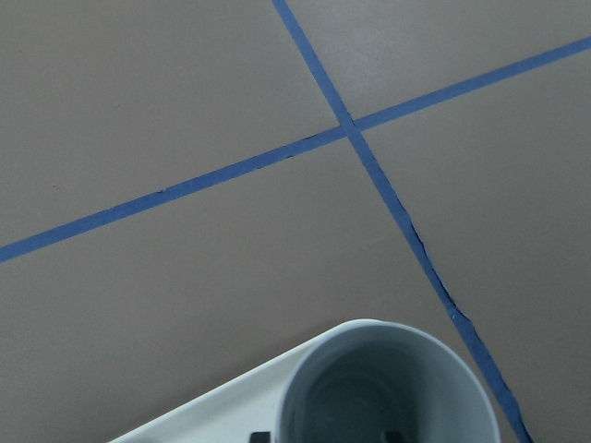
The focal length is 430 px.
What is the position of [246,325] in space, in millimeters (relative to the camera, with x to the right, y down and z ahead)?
(-29, 58, 246)

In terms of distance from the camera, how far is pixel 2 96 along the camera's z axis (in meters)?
0.30

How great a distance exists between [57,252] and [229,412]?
141mm

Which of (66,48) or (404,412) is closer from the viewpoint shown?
(404,412)

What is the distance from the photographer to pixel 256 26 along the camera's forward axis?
33.1 cm

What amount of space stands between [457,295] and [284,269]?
0.10 metres

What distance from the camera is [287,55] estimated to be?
0.32m

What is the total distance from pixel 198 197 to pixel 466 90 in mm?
206

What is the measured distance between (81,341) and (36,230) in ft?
0.26

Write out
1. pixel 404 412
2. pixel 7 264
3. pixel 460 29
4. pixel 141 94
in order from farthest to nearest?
pixel 460 29 > pixel 141 94 > pixel 7 264 > pixel 404 412

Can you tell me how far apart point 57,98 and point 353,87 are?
0.21 metres

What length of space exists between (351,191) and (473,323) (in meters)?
0.11

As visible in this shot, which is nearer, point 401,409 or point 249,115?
point 401,409

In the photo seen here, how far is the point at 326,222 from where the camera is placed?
0.888 ft

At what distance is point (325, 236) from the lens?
267 mm

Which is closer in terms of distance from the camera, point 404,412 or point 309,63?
point 404,412

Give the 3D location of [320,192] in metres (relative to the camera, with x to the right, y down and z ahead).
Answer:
(0.016, -0.020, 0.279)

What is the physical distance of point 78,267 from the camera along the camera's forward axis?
257 millimetres

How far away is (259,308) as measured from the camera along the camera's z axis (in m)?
0.25

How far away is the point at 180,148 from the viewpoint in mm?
289

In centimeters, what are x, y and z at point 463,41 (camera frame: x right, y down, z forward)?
(12.9, -14.1, 33.0)

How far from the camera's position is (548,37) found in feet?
1.09

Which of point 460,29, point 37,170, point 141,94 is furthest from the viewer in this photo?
point 460,29
